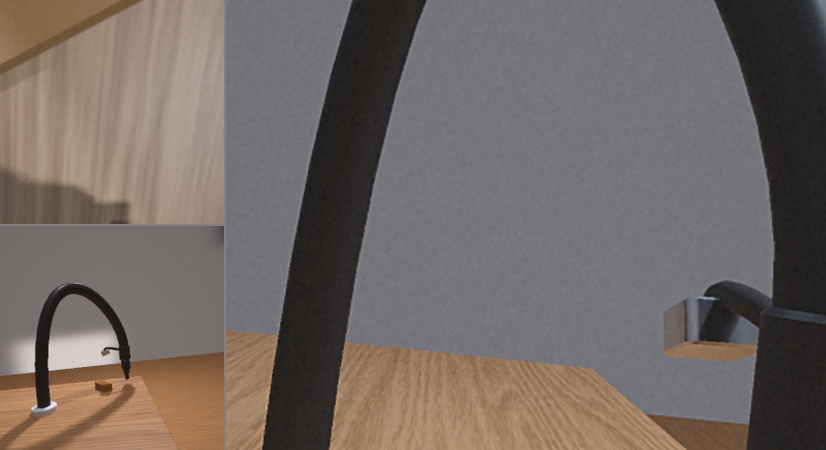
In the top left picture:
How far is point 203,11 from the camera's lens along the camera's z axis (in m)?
0.151

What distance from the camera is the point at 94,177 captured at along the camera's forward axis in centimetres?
15.9

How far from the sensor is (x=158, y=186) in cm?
16.2

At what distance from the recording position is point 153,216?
0.538ft

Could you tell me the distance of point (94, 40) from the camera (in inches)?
5.89

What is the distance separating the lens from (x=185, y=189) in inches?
6.41

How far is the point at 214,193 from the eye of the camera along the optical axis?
0.539ft

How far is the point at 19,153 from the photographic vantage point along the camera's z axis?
155mm
